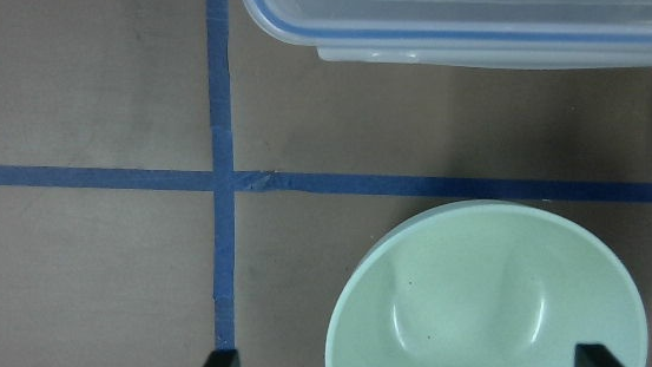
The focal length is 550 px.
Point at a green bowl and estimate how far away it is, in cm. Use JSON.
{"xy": [461, 316], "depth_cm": 28.4}
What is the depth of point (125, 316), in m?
0.285
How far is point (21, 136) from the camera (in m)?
0.263
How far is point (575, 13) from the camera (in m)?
0.251
